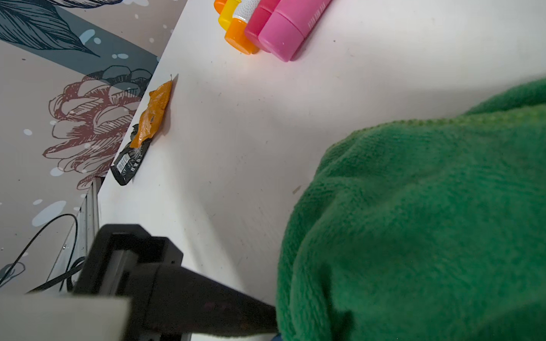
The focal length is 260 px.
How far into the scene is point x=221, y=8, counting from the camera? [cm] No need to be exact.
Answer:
Roughly 27 cm
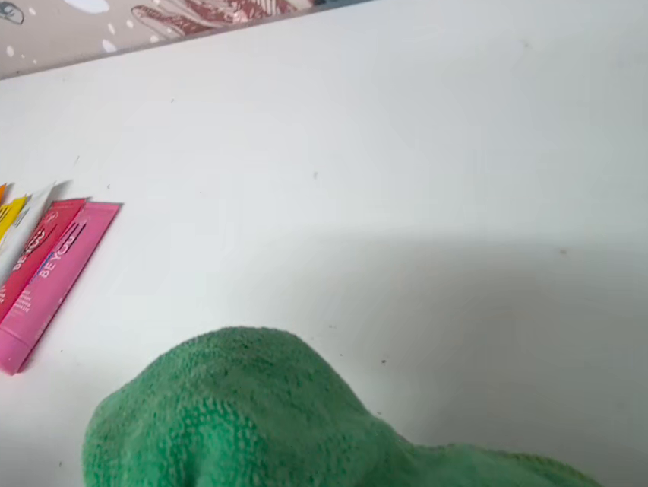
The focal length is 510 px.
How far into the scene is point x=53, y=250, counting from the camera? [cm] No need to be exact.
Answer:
Roughly 38 cm
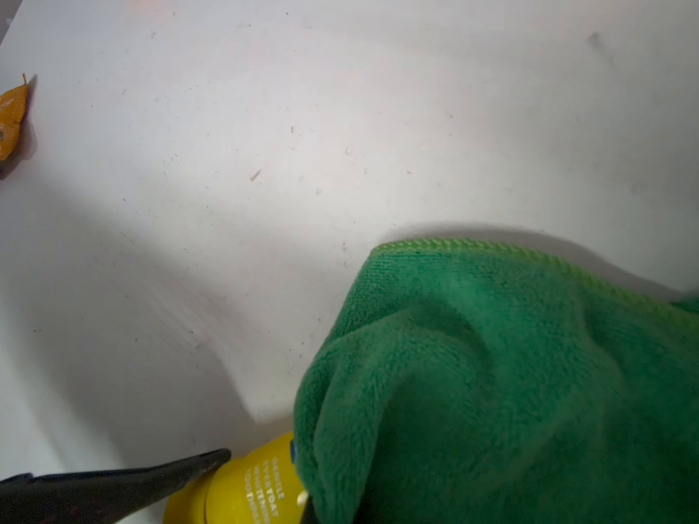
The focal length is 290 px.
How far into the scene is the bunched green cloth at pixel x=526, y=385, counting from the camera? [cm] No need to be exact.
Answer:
Roughly 9 cm
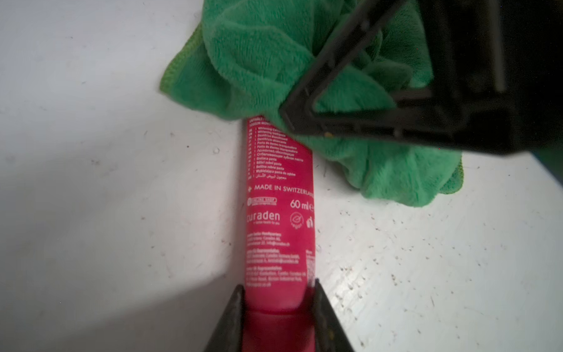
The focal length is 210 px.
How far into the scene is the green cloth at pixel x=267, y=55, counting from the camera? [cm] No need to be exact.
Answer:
Roughly 9 cm
